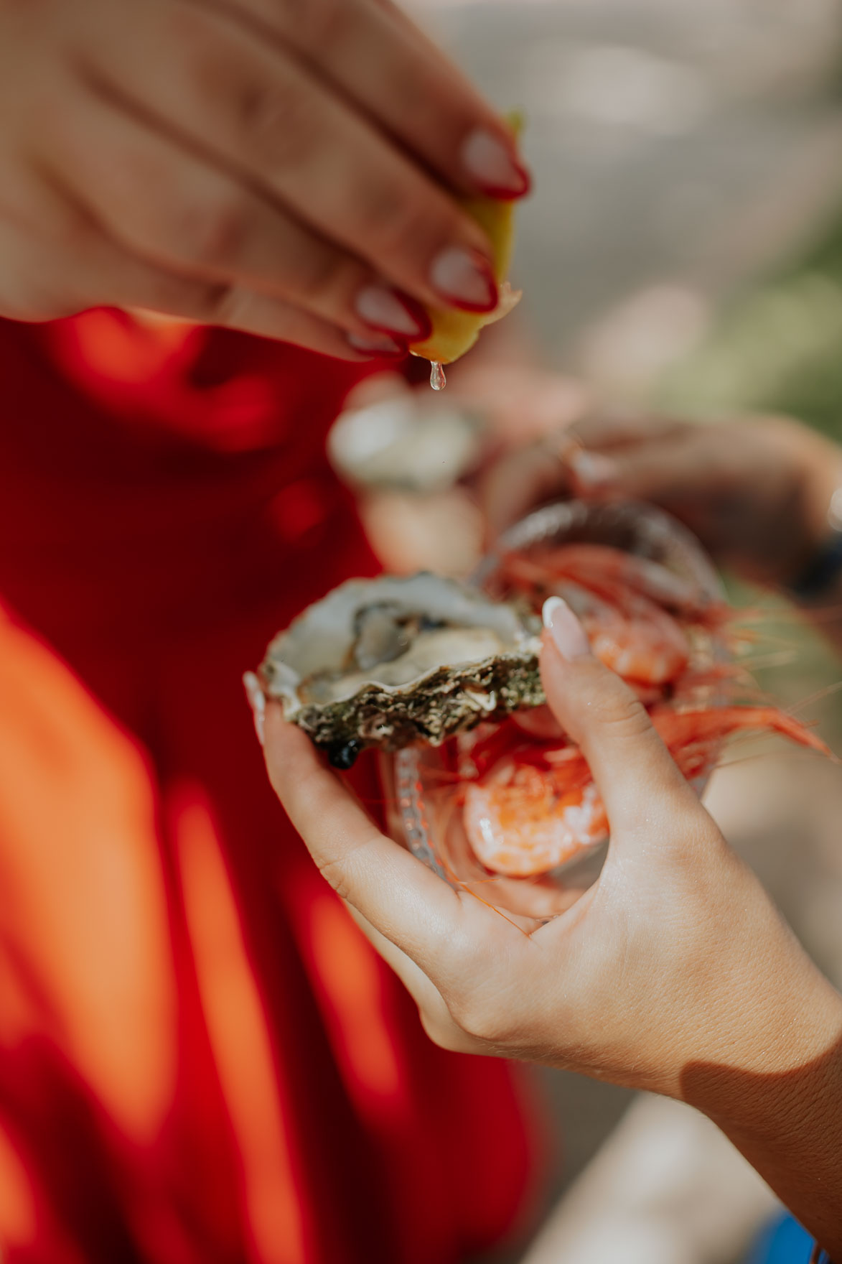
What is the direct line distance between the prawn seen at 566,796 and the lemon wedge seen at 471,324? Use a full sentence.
The lemon wedge seen at 471,324 lies at a distance from the prawn seen at 566,796 of about 156 mm.
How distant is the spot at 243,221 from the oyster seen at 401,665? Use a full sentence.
The real-world distance between the oyster seen at 401,665 and the spot at 243,221 is approximately 178 mm.
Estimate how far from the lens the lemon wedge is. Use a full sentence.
From the viewpoint of this photo, the lemon wedge is 274 mm away.
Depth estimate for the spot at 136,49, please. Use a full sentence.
Judging by eye, the spot at 136,49 is 226 mm from the camera.
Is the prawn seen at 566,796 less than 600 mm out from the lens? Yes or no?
yes
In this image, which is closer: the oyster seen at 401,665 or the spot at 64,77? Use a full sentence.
From the camera's viewpoint, the closer of the oyster seen at 401,665 and the spot at 64,77 is the spot at 64,77.
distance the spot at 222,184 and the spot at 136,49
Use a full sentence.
The 3D distance between the spot at 222,184 and the spot at 136,49 comes to 29 mm.
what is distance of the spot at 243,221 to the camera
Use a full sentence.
In camera coordinates, the spot at 243,221 has a depth of 236 mm.
